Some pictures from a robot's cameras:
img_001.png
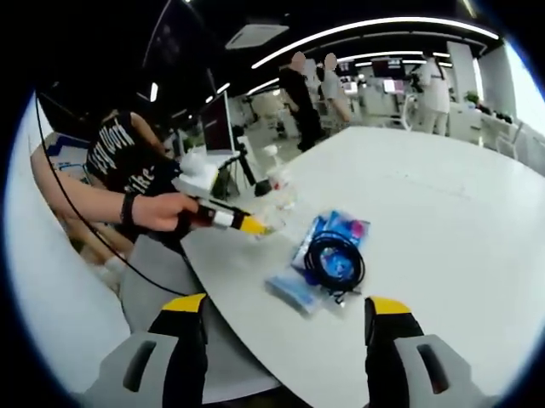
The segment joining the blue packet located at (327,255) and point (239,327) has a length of 206 millimeters.
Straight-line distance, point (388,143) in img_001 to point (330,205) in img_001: 549 millimeters.
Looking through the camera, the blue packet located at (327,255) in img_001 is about 309 millimeters away.
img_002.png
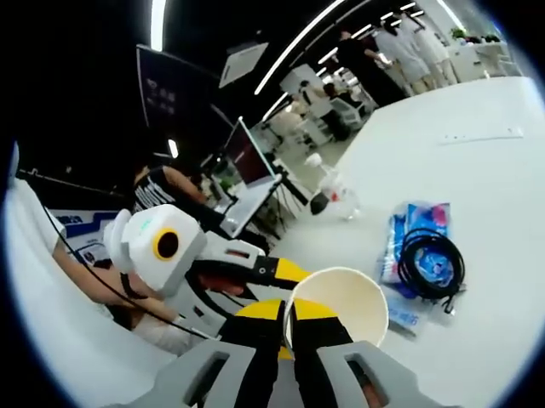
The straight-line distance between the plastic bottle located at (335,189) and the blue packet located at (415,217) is 187 millimeters.
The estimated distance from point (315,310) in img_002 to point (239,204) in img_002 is 772 millimeters.
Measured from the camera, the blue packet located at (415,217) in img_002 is 241 millimeters away.
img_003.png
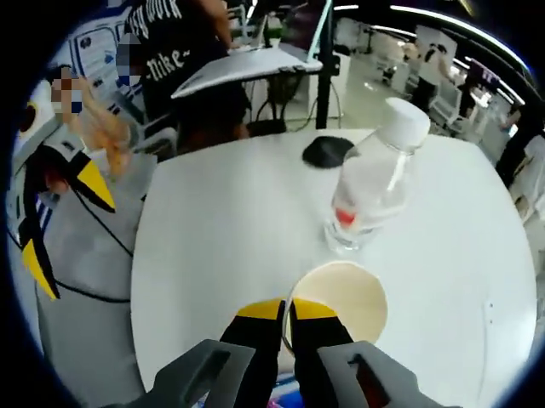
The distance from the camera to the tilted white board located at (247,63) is 271 millimeters.
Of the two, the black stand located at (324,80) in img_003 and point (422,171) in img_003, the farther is the black stand located at (324,80) in img_003.
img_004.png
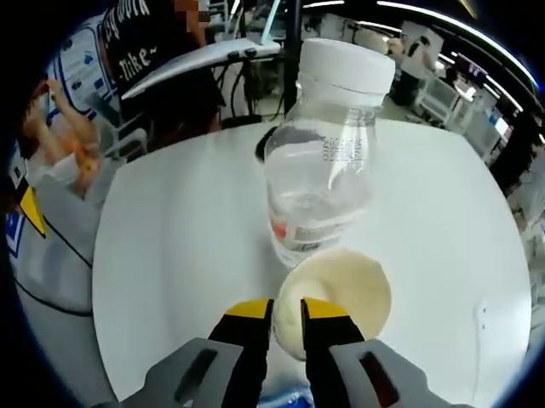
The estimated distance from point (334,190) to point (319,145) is 21 millimeters.
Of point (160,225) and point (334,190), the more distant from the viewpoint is point (160,225).
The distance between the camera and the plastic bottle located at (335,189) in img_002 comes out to 383 millimeters.
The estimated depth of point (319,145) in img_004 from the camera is 63 millimeters.
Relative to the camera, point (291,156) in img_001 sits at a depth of 2934 millimeters.
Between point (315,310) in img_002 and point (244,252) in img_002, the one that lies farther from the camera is point (244,252) in img_002.
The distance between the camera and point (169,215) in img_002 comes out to 125 millimeters.
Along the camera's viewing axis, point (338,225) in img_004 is 91 millimeters out.
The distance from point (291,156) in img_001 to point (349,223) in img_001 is 2764 millimeters.
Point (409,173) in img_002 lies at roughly 362 millimeters from the camera.
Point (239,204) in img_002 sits 823 millimeters from the camera.
